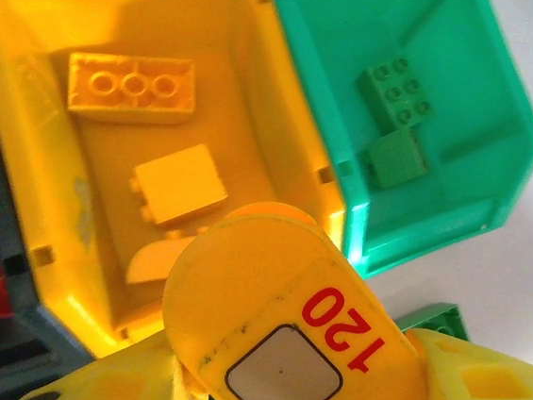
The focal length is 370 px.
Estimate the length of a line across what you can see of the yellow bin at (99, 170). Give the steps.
True size ≈ 12.1 cm
Edge pixels: (11, 186), (298, 82)
Size in the image = √((298 − 11)² + (186 − 82)²) = 305 px
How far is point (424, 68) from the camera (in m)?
0.250
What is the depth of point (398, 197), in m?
0.256
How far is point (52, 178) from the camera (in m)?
0.147
